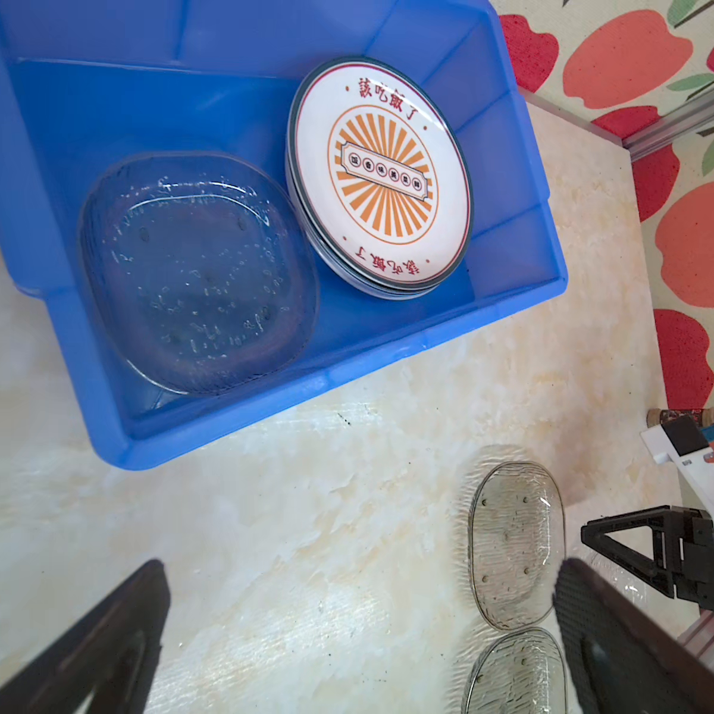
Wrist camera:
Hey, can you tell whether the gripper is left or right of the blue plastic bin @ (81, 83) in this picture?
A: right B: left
A
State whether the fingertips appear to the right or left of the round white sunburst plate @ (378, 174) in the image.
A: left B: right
A
